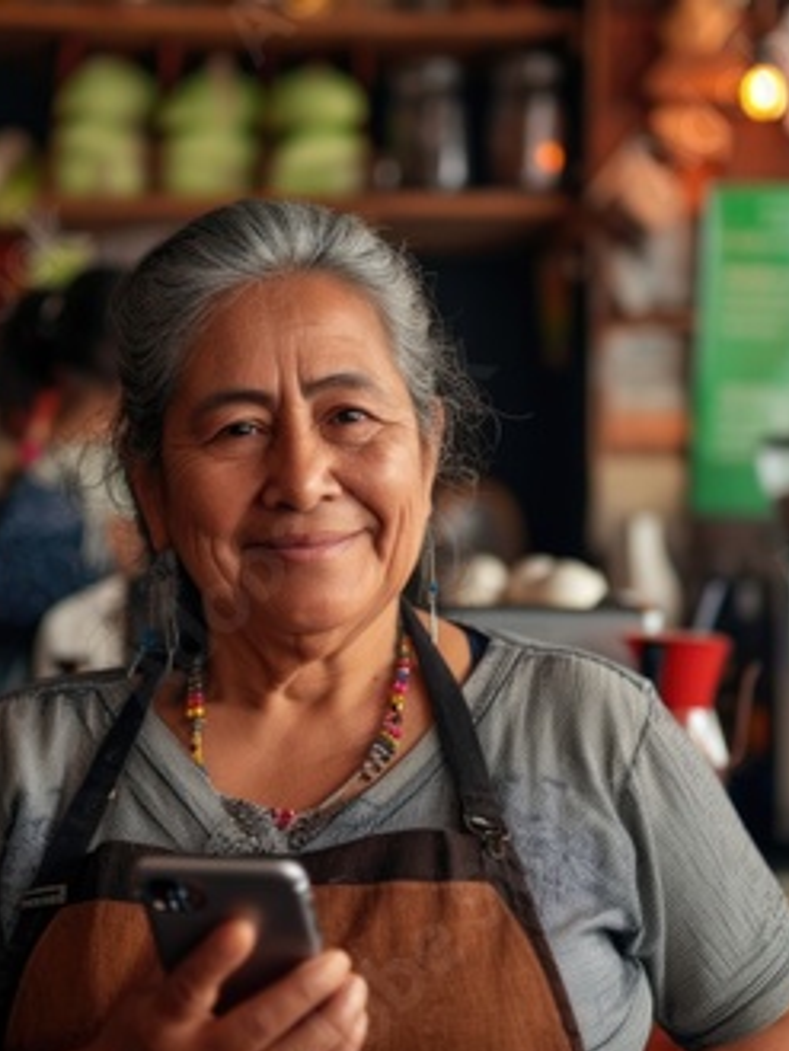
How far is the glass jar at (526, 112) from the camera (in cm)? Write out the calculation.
Opposite edges: (527, 50), (527, 189)
Actual size ≈ 32.6 cm
Size in the image = 189 - 50 = 139 px
Focal length ≈ 1650 px
Distance = focal length * actual size / size in the image = 1650 * 32.6 / 139 = 387.0 cm
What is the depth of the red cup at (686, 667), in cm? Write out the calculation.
Opposite edges: (628, 645), (732, 645)
Actual size ≈ 13.7 cm
Size in the image = 732 - 628 = 104 px
Distance = focal length * actual size / size in the image = 1650 * 13.7 / 104 = 217.4 cm
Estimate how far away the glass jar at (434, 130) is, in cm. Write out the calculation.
Opposite edges: (424, 57), (432, 189)
Actual size ≈ 31.4 cm
Size in the image = sqrt((432 - 424)^2 + (189 - 57)^2) = 132 px
Distance = focal length * actual size / size in the image = 1650 * 31.4 / 132 = 392.5 cm
